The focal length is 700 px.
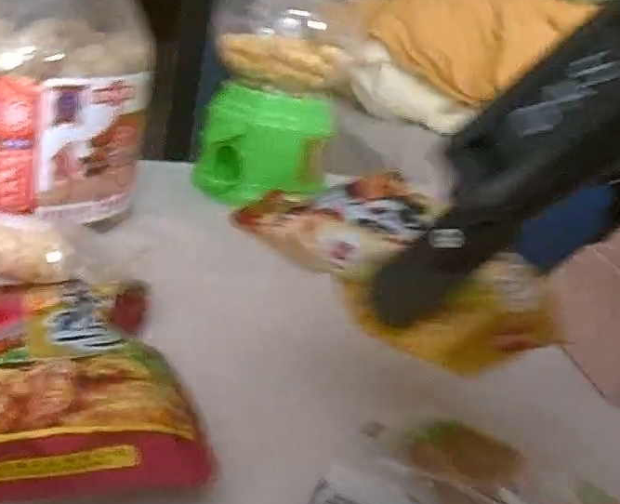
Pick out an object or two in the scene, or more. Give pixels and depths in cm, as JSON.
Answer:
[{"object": "wrapped lollipop", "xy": [496, 481], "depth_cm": 21.0}, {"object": "large red snack pouch", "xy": [22, 397], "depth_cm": 18.5}]

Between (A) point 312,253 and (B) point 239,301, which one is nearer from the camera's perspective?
(B) point 239,301

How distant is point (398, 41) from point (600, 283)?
0.89 metres

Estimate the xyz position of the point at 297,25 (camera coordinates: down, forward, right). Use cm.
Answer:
(-12.9, 38.1, -0.6)

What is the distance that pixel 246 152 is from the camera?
0.40 m

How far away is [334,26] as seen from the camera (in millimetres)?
393

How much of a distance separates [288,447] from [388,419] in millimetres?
42

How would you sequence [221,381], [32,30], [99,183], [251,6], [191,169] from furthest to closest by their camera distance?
[191,169] > [251,6] > [99,183] > [32,30] > [221,381]

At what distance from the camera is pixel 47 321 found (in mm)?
218

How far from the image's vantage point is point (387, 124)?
1.15 meters

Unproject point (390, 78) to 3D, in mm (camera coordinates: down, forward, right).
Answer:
(-288, 1122, 131)

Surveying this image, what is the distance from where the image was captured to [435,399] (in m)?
0.25

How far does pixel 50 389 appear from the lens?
0.19 meters

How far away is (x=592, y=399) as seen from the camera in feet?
0.90

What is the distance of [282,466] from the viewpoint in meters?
0.20

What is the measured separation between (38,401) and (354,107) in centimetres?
110.5

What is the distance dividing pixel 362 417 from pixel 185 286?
10.4cm

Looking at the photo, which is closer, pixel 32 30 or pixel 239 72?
pixel 32 30
